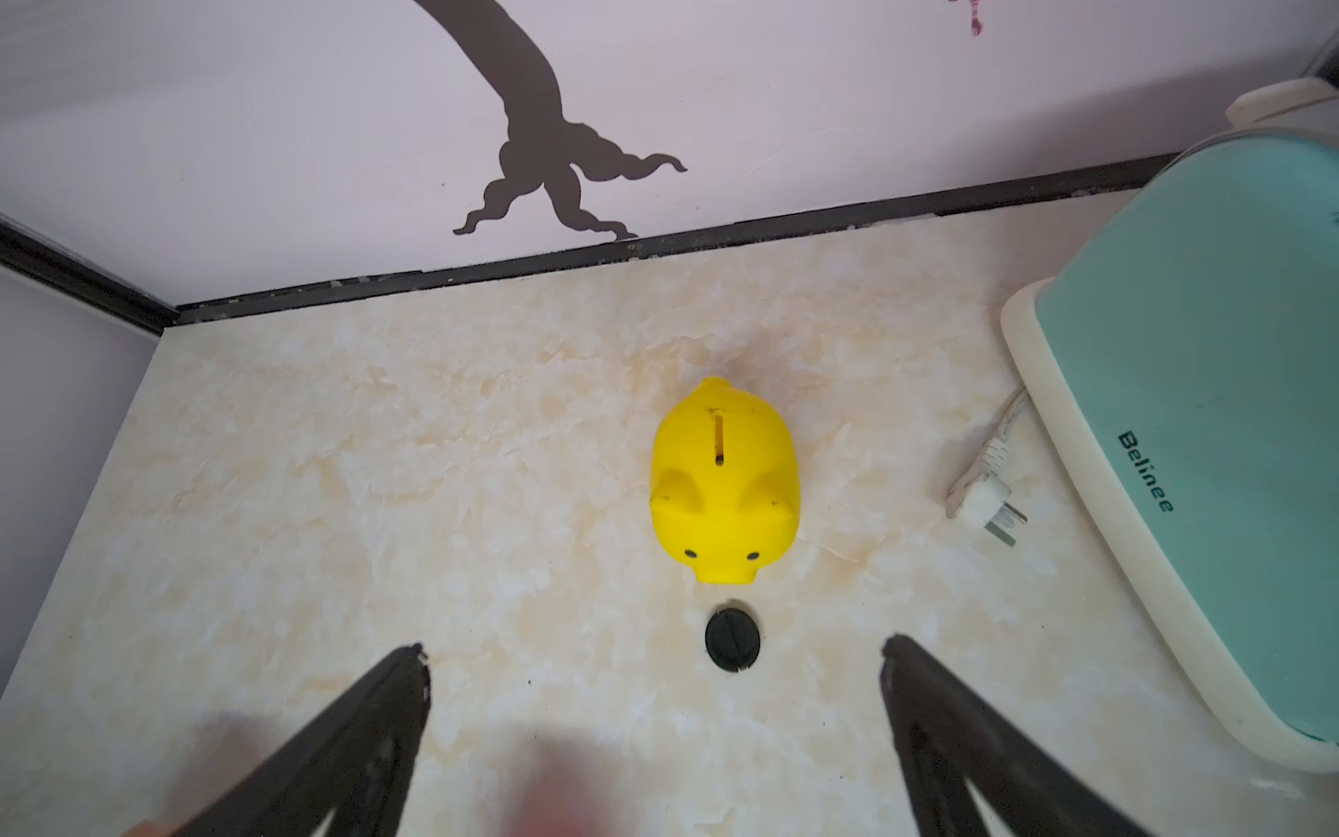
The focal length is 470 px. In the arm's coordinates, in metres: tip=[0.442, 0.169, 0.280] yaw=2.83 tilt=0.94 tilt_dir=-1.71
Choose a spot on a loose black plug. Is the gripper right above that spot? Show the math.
Loose black plug: pixel (733, 637)
Where the gripper would land: (740, 658)
Error right in the image ~ -0.004 m
Error up in the image ~ 0.012 m
Image right, in the arm's axes = (cos(yaw), sin(yaw)) = (cos(2.83), sin(2.83)) = (-0.952, 0.307)
Image up, in the arm's axes = (-sin(yaw), cos(yaw)) = (-0.307, -0.952)
Move = error right * image right + error up * image up = -0.004 * (-0.952, 0.307) + 0.012 * (-0.307, -0.952) = (0.000, -0.013) m
Goal = tip + move = (0.442, 0.169) + (0.000, -0.013) = (0.442, 0.156) m
Length of the move = sqrt(0.000**2 + (-0.013)**2) = 0.013 m
Lined up (within 0.02 m)? 0.013 < 0.02, so yes
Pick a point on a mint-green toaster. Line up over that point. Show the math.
Mint-green toaster: pixel (1194, 434)
Where the gripper would land: (740, 658)
Error right in the image ~ 0.236 m
Error up in the image ~ 0.096 m
Image right, in the arm's axes = (cos(yaw), sin(yaw)) = (cos(2.83), sin(2.83)) = (-0.952, 0.307)
Image up, in the arm's axes = (-sin(yaw), cos(yaw)) = (-0.307, -0.952)
Move = error right * image right + error up * image up = 0.236 * (-0.952, 0.307) + 0.096 * (-0.307, -0.952) = (-0.254, -0.019) m
Goal = tip + move = (0.442, 0.169) + (-0.254, -0.019) = (0.188, 0.150) m
Length of the move = sqrt((-0.254)**2 + (-0.019)**2) = 0.255 m
Lined up to begin with (within 0.02 m)? 0.255 >= 0.02, so no
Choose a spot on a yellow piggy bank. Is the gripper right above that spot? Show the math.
Yellow piggy bank: pixel (724, 479)
Where the gripper would land: (740, 658)
Error right in the image ~ 0.004 m
Error up in the image ~ 0.086 m
Image right, in the arm's axes = (cos(yaw), sin(yaw)) = (cos(2.83), sin(2.83)) = (-0.952, 0.307)
Image up, in the arm's axes = (-sin(yaw), cos(yaw)) = (-0.307, -0.952)
Move = error right * image right + error up * image up = 0.004 * (-0.952, 0.307) + 0.086 * (-0.307, -0.952) = (-0.030, -0.081) m
Goal = tip + move = (0.442, 0.169) + (-0.030, -0.081) = (0.412, 0.088) m
Length of the move = sqrt((-0.030)**2 + (-0.081)**2) = 0.086 m
Lined up (within 0.02 m)? 0.086 >= 0.02, so no
